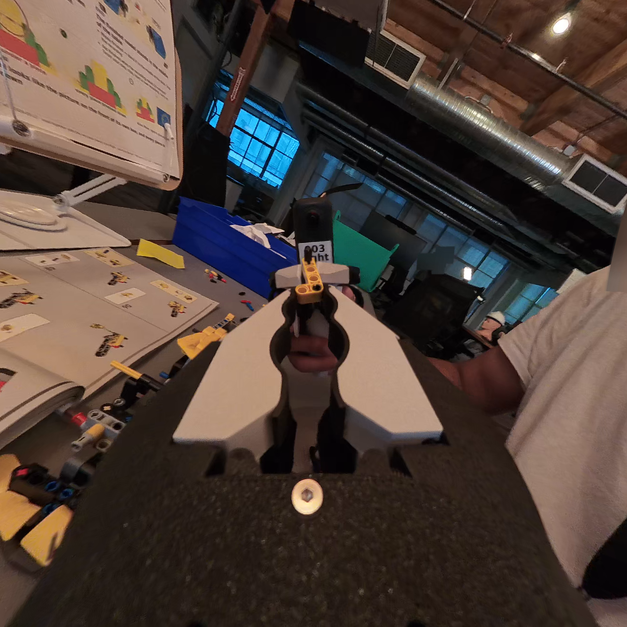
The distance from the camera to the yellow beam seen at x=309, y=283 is 14.5 centimetres.
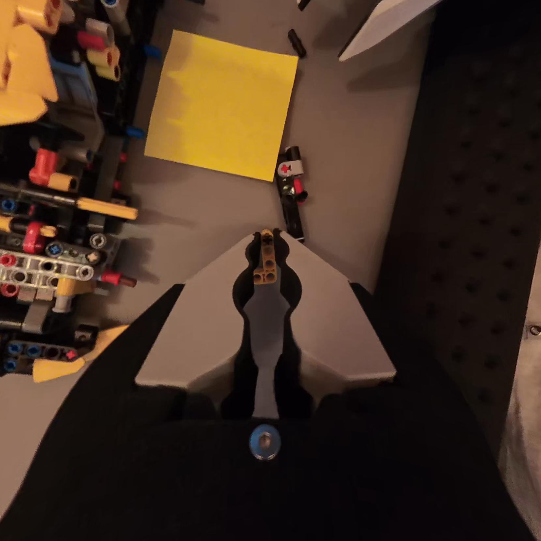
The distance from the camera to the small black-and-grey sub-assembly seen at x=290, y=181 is 15.3 centimetres.
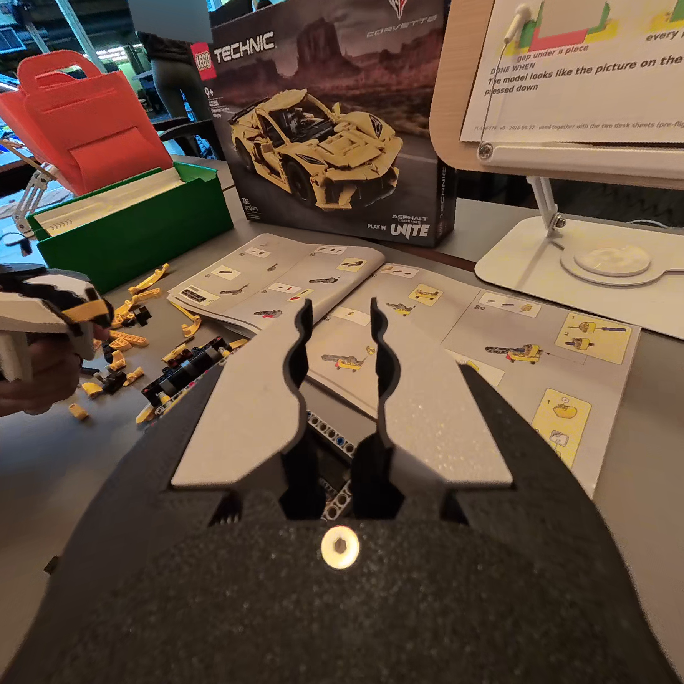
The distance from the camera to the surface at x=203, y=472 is 6.6 centimetres.
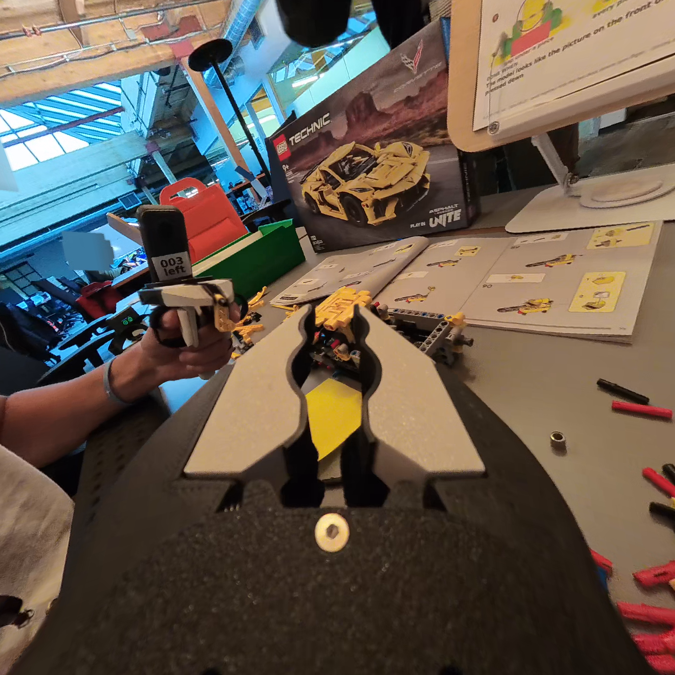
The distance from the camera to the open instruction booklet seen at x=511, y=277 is 31.2 centimetres.
